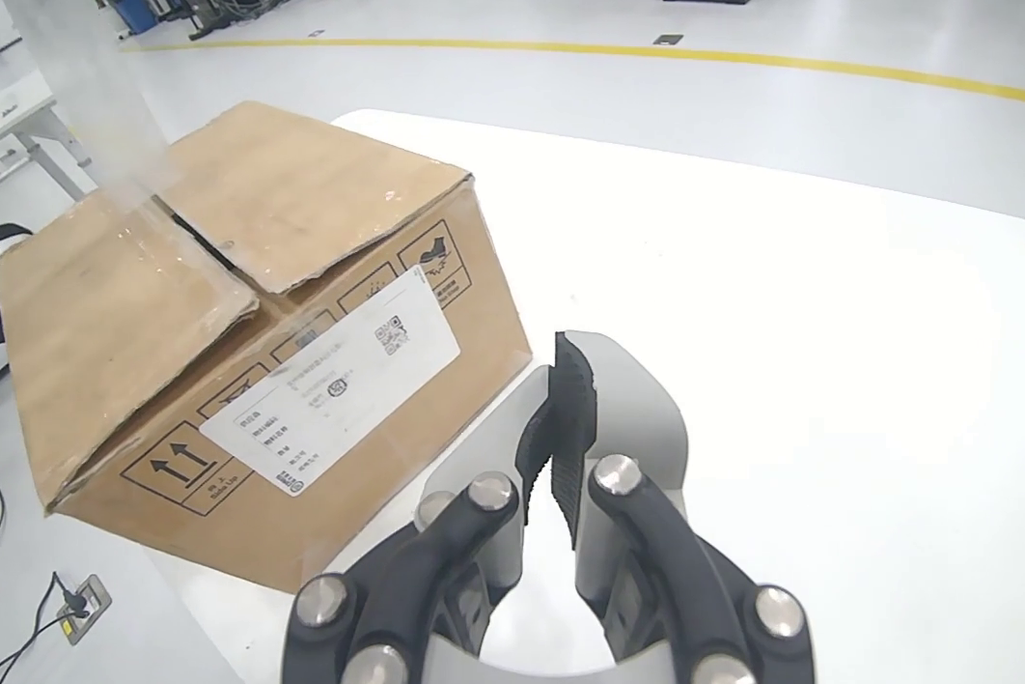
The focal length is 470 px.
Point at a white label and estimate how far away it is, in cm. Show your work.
Position in the image: (329, 379)
Edges: (245, 463), (443, 314)
Apparent span = sqrt((443 - 245)^2 + (463 - 314)^2) = 248 px
Actual span ≈ 12.7 cm
Depth = focal length * actual span / apparent span = 470 * 12.7 / 248 = 24.1 cm
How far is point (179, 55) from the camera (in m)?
3.69
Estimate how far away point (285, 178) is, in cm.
28.3
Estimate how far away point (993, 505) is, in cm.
24.6
